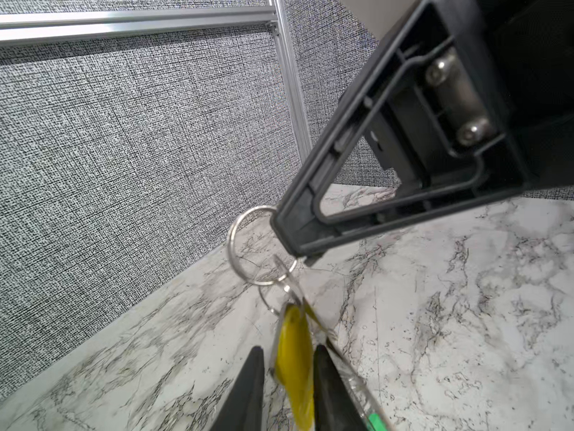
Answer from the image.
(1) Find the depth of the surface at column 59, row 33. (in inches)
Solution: 15.8 inches
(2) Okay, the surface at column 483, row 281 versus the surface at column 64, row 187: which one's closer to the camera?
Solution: the surface at column 483, row 281
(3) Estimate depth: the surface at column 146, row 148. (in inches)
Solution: 21.1 inches
